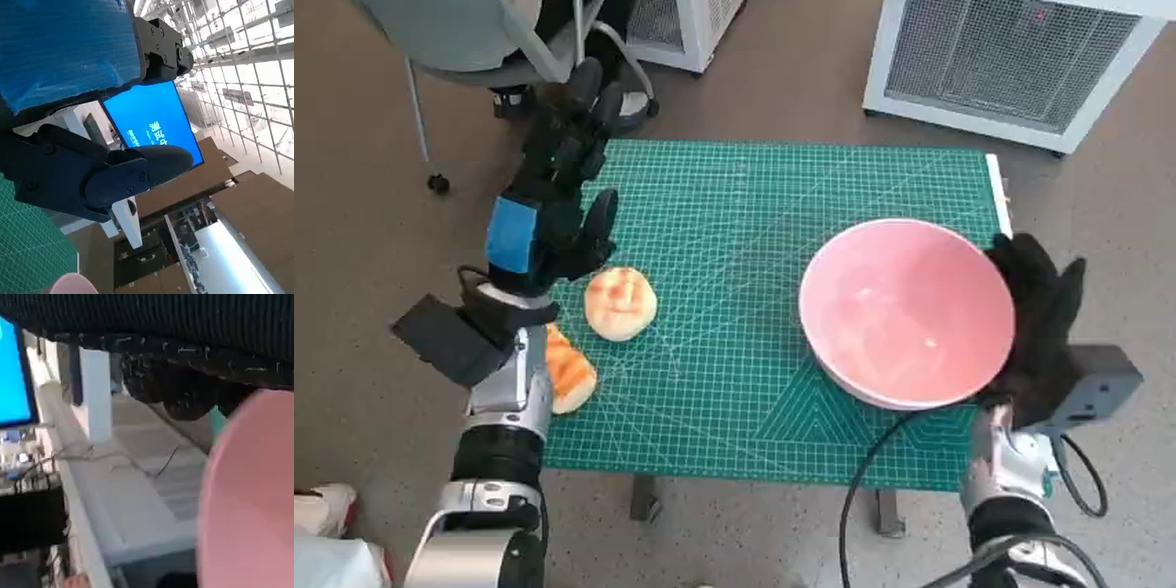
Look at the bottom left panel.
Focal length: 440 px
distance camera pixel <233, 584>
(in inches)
7.8 inches
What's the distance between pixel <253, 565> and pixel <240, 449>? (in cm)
6.1 centimeters
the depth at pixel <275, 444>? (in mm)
165 millimeters
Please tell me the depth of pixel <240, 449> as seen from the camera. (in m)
0.172 meters
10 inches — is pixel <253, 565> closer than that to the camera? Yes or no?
yes
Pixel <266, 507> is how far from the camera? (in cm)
18.7 centimeters
